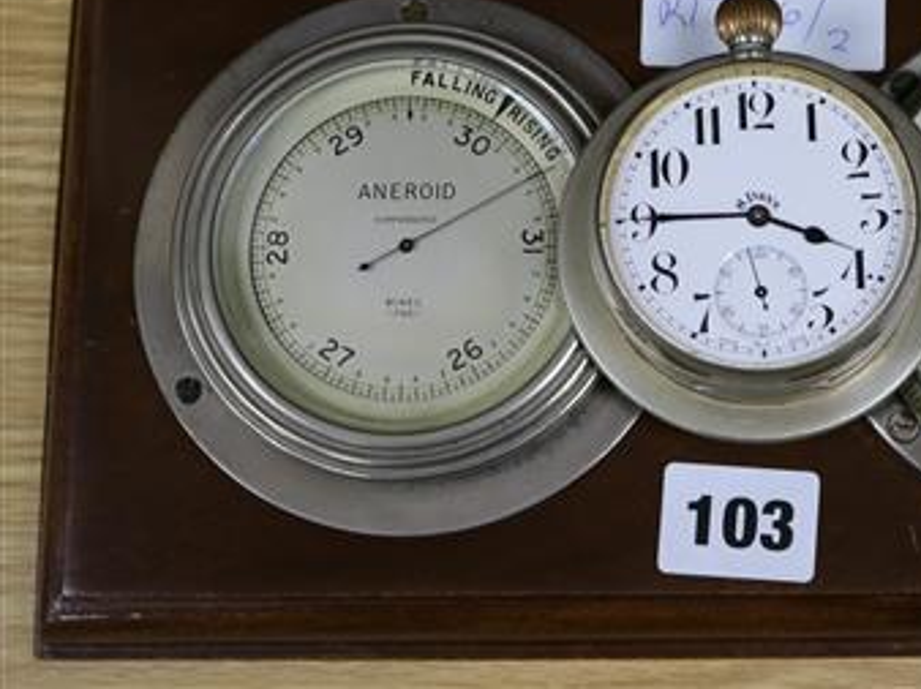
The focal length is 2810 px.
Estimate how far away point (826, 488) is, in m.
0.581
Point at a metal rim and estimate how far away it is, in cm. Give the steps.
Location: (292, 434)
Edges: (352, 4), (374, 532)
Apparent size = √((374 − 352)² + (532 − 4)²) = 528 px
Real size ≈ 11.0 cm
Depth = focal length × real size / apparent size = 2810 × 11.0 / 528 = 58.5 cm
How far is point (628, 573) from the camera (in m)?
0.578
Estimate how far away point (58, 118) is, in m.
0.619
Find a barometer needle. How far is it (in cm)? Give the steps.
Location: (442, 224)
Edges: (361, 270), (554, 164)
Apparent size = √((554 − 361)² + (270 − 164)²) = 220 px
Real size ≈ 4.6 cm
Depth = focal length × real size / apparent size = 2810 × 4.6 / 220 = 58.8 cm
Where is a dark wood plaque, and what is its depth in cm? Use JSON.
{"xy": [878, 510], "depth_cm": 58.1}
